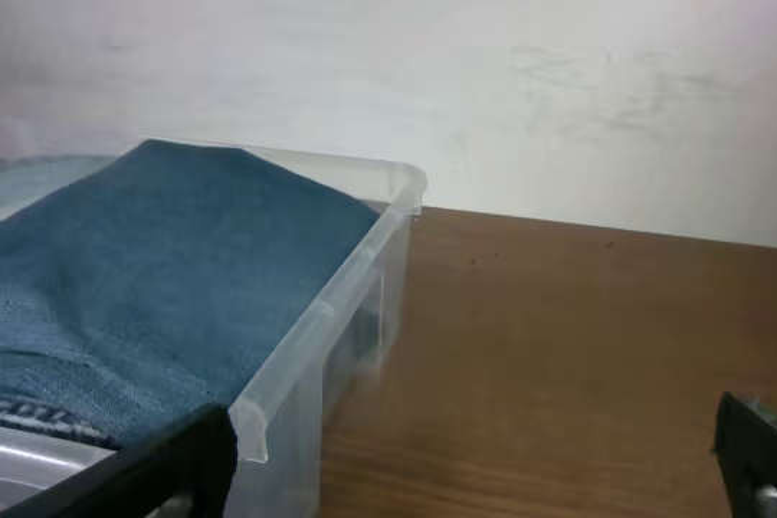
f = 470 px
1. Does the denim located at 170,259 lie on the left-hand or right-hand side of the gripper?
left
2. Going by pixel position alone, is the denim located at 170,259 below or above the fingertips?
above
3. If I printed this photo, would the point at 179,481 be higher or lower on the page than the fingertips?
lower
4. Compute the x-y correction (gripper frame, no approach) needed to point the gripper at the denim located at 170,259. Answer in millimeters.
left: 166, then down: 41
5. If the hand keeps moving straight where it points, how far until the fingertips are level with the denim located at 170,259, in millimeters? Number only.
170
